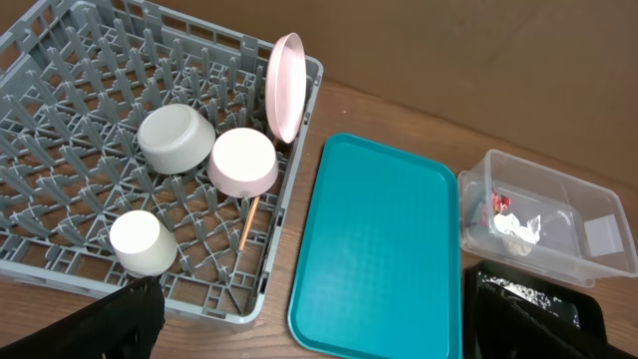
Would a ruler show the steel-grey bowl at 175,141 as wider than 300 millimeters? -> No
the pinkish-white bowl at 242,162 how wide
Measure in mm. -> Around 105 millimeters, I'd say.
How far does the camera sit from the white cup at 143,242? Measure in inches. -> 15.5 inches.
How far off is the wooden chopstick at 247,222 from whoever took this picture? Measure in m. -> It's roughly 0.527 meters from the lens.
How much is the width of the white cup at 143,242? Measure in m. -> Best guess: 0.070 meters.
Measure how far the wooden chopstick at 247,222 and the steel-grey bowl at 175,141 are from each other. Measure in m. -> Straight line: 0.166 meters.
